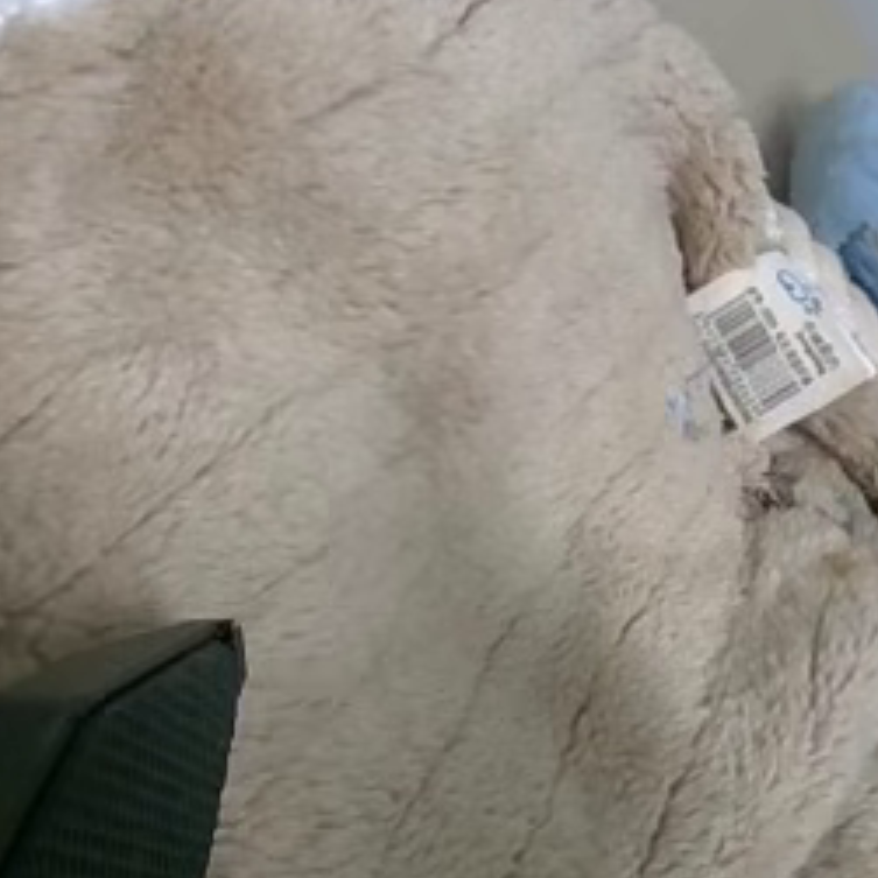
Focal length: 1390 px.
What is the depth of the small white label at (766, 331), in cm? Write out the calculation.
Physical size: about 2.2 cm
Endpoints: (734, 273), (810, 410)
Apparent size = sqrt((810 - 734)^2 + (410 - 273)^2) = 157 px
Depth = focal length * physical size / apparent size = 1390 * 2.2 / 157 = 19.5 cm
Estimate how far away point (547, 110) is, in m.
0.15
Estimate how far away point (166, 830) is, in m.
0.09
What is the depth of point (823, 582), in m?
0.16
